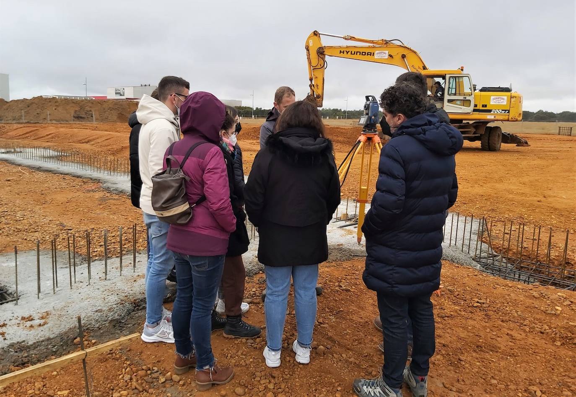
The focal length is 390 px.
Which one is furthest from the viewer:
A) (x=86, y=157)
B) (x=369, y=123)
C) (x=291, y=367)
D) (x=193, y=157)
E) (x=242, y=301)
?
(x=86, y=157)

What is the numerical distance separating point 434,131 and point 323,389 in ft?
5.51

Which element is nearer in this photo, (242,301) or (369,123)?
(242,301)

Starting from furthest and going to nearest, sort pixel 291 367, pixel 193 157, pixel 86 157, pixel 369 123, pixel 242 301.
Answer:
pixel 86 157 > pixel 369 123 > pixel 242 301 > pixel 291 367 > pixel 193 157

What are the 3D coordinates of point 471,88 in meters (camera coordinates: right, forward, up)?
(7.02, 14.77, 4.21)

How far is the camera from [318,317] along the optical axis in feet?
10.6

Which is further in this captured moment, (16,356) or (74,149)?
(74,149)

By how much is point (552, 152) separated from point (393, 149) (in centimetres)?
1850

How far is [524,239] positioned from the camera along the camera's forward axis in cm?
567

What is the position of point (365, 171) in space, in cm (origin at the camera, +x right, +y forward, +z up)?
(227, 1137, 79)

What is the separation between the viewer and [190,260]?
2.19 meters

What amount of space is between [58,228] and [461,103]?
47.5 feet

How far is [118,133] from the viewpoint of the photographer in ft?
78.4

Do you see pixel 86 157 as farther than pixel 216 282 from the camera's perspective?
Yes

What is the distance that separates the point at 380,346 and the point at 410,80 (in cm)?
191

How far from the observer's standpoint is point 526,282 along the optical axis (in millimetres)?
4379

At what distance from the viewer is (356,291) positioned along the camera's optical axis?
3742mm

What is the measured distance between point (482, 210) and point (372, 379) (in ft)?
18.5

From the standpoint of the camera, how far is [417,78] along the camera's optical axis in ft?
8.98

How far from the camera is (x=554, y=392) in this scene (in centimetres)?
242

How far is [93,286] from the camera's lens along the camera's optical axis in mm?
3664

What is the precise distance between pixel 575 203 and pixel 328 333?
7.30 metres

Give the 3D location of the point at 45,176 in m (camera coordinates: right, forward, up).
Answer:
(-6.15, 9.80, 0.56)
